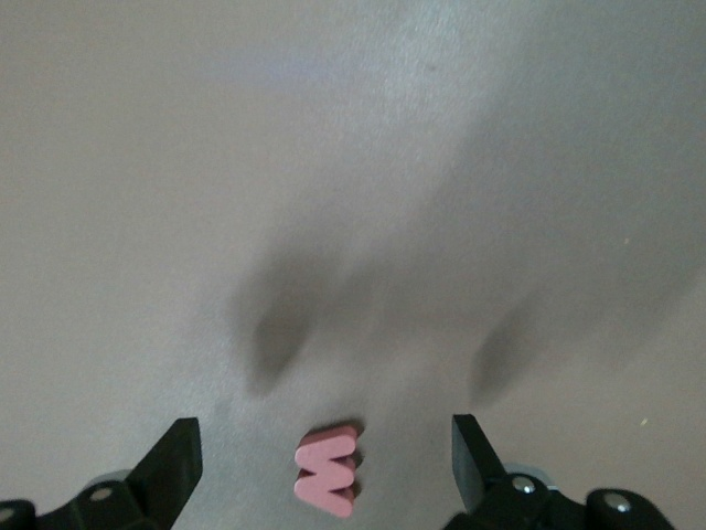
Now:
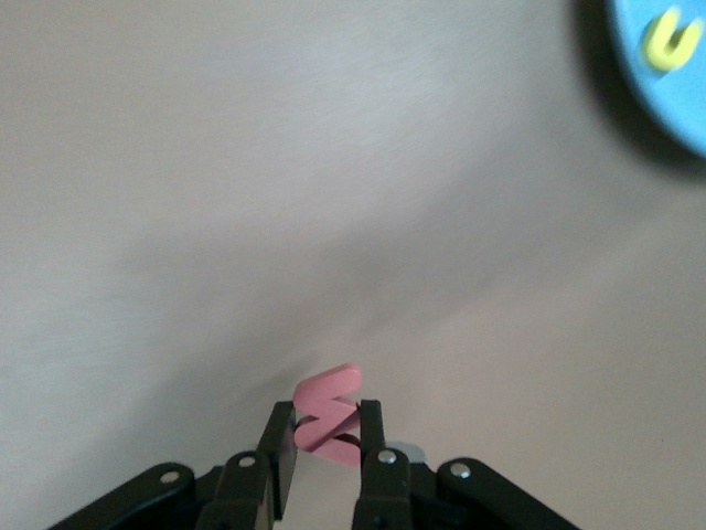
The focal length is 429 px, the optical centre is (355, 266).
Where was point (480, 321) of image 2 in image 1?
out of view
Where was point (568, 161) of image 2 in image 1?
out of view
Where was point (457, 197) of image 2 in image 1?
out of view
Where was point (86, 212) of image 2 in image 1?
out of view
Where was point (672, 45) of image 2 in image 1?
out of view
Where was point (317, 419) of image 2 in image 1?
moved
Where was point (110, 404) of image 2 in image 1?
[334, 98]
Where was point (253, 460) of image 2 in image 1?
on the gripper
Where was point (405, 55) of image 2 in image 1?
out of view
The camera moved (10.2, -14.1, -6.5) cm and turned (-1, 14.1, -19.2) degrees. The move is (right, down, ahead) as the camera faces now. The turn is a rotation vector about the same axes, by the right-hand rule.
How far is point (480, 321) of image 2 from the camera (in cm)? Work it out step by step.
Same point in image 1: out of view, so can't triangulate
Depth ≈ 23.4 cm
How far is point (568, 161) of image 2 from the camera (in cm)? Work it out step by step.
Same point in image 1: out of view, so can't triangulate
Depth ≈ 22.5 cm
